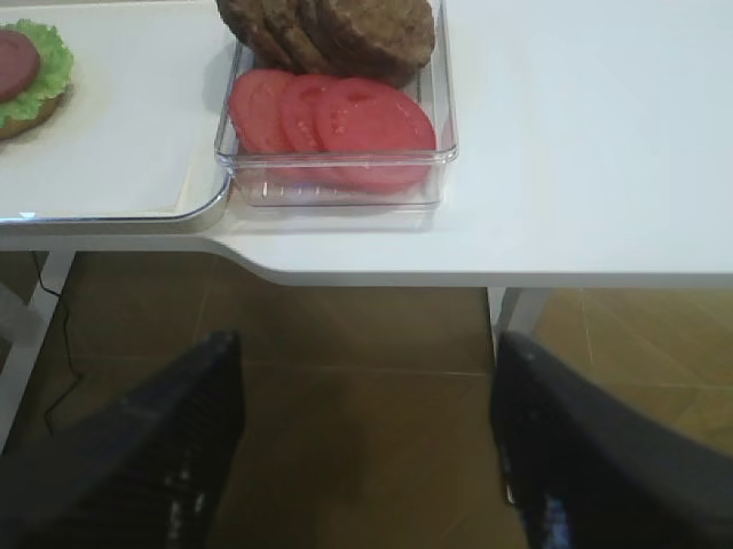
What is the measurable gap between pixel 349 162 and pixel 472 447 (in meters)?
0.95

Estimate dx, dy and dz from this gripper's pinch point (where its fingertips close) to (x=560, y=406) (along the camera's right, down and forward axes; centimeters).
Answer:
(2.9, -0.2, -3.7)

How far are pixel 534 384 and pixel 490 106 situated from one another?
318mm

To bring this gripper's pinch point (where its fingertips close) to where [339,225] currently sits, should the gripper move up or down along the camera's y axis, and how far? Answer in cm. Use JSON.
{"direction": "up", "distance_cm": 4.4}

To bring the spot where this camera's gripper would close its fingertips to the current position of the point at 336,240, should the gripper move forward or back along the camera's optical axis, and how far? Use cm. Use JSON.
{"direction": "forward", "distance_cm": 20.5}

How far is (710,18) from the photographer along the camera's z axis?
42.4 cm

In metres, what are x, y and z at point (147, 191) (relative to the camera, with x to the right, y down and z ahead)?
(-0.139, -0.041, 0.351)

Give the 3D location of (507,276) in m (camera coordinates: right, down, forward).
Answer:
(0.077, 0.011, 0.314)

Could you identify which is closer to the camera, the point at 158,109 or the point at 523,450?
the point at 523,450

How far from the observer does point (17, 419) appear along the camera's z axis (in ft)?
3.90

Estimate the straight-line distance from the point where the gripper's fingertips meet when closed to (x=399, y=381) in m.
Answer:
1.11

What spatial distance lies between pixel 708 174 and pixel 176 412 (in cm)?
35.8

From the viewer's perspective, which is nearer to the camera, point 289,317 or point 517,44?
point 517,44

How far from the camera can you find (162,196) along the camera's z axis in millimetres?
348

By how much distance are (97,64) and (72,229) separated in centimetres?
16.8

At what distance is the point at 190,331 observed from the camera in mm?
1287

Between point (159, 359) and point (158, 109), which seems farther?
point (159, 359)

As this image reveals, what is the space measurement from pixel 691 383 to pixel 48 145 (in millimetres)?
1219

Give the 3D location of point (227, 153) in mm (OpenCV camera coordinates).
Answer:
(-79, -58, 312)

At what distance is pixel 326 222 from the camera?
1.100ft

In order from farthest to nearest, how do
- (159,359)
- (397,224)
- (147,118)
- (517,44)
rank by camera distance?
(159,359) → (517,44) → (147,118) → (397,224)

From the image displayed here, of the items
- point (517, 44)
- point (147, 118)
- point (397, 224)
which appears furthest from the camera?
point (517, 44)

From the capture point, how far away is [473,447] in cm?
112.2

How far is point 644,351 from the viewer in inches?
47.25

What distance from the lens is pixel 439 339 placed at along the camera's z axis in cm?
125.0

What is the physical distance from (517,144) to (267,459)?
0.95m

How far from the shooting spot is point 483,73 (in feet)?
1.31
